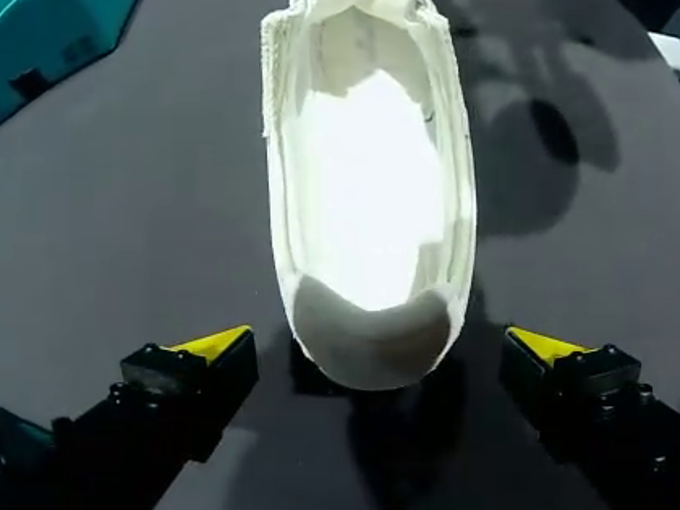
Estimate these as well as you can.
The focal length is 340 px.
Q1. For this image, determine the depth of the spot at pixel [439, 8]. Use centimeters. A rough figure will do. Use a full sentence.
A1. The spot at pixel [439, 8] has a depth from the camera of 23 centimeters.

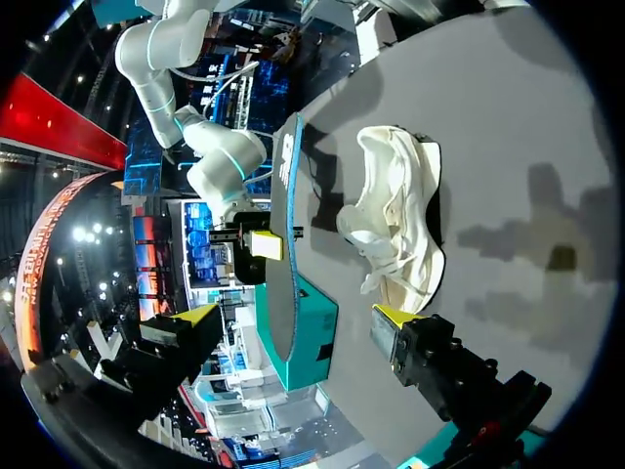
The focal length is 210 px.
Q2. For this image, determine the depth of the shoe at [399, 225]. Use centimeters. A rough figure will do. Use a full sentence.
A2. The shoe at [399, 225] has a depth from the camera of 22 centimeters.

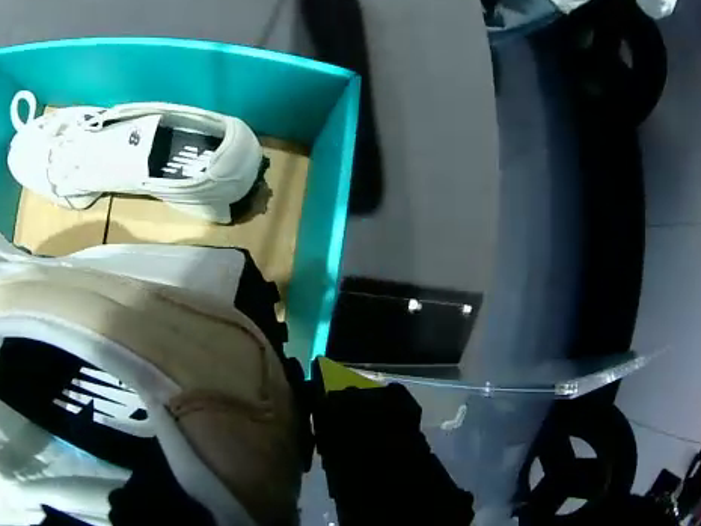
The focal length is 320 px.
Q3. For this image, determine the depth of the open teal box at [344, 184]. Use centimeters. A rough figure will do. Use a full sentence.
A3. The open teal box at [344, 184] has a depth from the camera of 21 centimeters.

